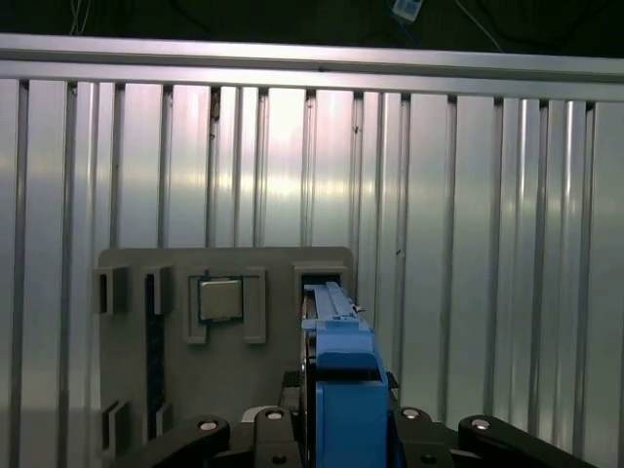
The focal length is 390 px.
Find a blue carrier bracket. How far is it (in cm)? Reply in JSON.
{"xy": [352, 379], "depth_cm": 11.6}
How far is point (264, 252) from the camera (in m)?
0.314
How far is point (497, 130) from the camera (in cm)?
32.8
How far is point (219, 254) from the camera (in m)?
0.314
